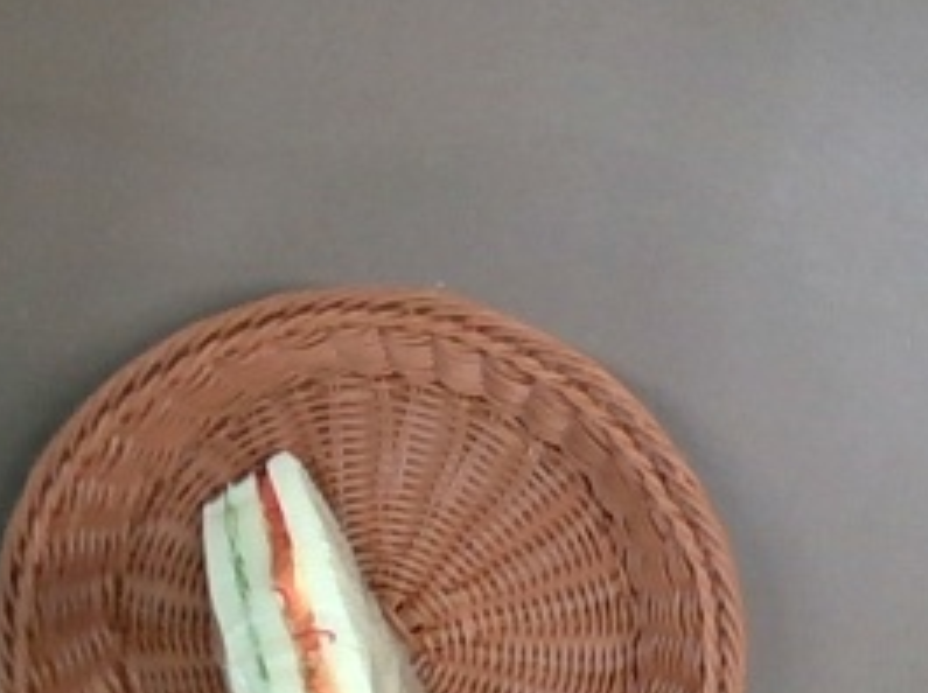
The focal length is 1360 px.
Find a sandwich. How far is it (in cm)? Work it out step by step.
Position in the image: (309, 652)
Endpoints: (230, 685), (379, 608)
Size in the image = √((379 − 230)² + (685 − 608)²) = 168 px
Real size ≈ 6.3 cm
Distance = focal length × real size / size in the image = 1360 × 6.3 / 168 = 51.0 cm
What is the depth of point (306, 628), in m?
0.493
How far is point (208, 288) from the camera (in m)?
0.549
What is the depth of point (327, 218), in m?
0.543
